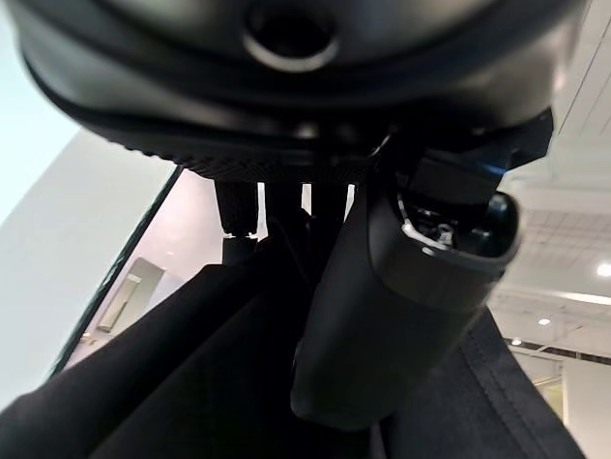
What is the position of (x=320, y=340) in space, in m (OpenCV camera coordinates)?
(0.004, 0.027, 0.070)

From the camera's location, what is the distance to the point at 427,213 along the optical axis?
61 millimetres

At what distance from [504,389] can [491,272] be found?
0.109ft

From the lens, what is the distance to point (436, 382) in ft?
0.227

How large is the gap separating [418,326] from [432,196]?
2.7cm

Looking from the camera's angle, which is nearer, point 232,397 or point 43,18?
point 43,18

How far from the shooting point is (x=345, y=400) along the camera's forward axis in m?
0.072

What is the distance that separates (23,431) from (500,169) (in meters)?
0.114

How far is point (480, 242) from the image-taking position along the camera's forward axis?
0.195ft

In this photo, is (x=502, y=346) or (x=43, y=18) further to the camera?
(x=502, y=346)

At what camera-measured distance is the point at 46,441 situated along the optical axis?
0.207ft

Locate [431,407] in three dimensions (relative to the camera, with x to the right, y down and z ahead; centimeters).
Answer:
(3.0, 4.2, 6.7)

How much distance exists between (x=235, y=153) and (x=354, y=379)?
0.194ft

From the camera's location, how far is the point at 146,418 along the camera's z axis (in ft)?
0.224

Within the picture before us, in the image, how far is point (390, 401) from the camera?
70 millimetres

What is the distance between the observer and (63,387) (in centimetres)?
7.3

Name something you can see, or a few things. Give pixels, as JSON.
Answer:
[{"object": "dark cloth", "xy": [188, 383]}]
